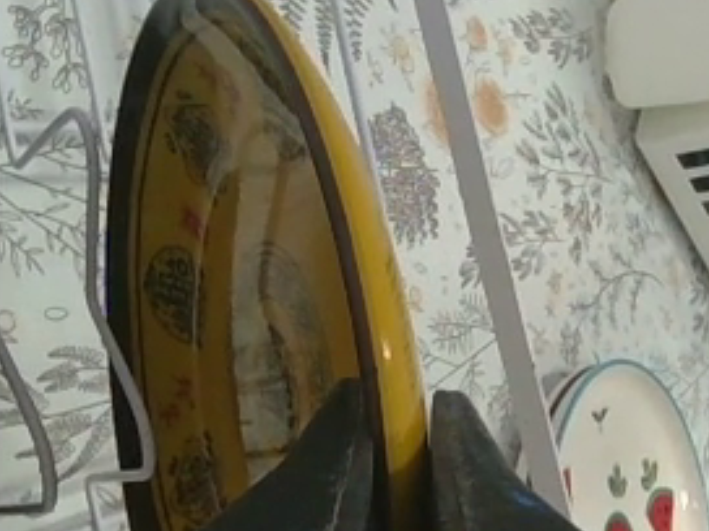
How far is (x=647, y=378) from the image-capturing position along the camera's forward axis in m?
0.544

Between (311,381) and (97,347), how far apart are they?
15.9cm

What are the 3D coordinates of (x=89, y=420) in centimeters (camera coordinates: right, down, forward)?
(-7.7, 4.5, 30.3)

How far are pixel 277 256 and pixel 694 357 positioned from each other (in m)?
0.572

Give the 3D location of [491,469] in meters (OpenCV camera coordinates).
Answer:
(0.014, 0.021, 0.106)

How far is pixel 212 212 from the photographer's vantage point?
0.637 ft

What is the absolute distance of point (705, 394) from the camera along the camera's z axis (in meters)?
0.694

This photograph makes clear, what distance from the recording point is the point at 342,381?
141mm

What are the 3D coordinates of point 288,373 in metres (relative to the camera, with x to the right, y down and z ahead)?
(-0.011, 0.019, 0.177)

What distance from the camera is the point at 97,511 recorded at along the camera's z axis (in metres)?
0.299

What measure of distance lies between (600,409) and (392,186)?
0.572 ft

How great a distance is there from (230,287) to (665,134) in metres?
0.493

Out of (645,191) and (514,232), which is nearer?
(514,232)

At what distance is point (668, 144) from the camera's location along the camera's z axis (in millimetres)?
630

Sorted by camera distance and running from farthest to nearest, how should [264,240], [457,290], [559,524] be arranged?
[457,290] > [264,240] > [559,524]

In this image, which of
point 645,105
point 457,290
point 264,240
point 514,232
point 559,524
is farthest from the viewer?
point 645,105

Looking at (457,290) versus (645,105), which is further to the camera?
(645,105)

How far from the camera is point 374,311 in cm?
12.5

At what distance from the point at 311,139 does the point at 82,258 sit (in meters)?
0.188

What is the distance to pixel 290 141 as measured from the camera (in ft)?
0.523

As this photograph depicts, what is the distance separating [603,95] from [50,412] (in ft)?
1.460

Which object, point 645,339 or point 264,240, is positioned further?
point 645,339

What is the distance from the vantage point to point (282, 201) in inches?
6.62
